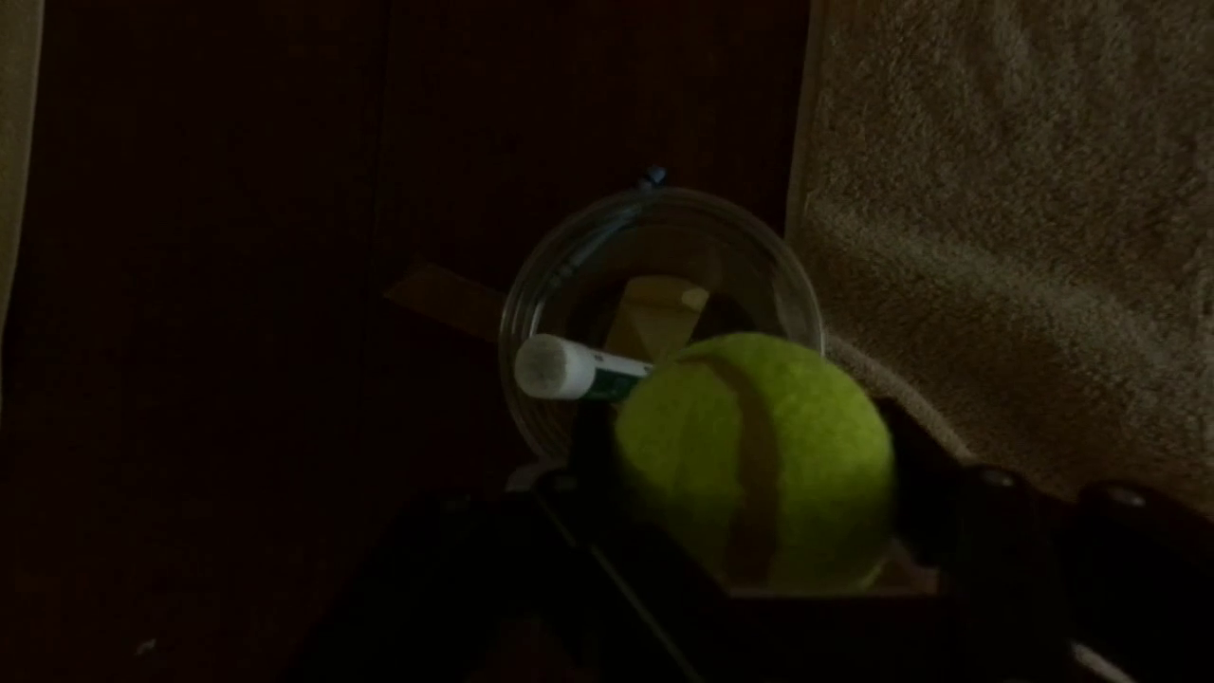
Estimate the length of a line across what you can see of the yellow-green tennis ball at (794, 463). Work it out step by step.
True size ≈ 5.3 cm
Edges: (621, 458), (892, 466)
Size in the image = sqrt((892 - 621)^2 + (466 - 458)^2) = 271 px
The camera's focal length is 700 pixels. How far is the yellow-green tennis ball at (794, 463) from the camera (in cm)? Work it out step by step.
Distance from the camera = focal length * true size / size in the image = 700 * 5.3 / 271 = 13.7 cm
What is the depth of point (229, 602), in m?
0.310
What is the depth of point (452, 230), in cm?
31.5
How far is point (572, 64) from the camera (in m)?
0.315
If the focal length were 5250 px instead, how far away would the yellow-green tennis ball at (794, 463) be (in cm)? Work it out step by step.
Distance from the camera = focal length * true size / size in the image = 5250 * 5.3 / 271 = 102.7 cm
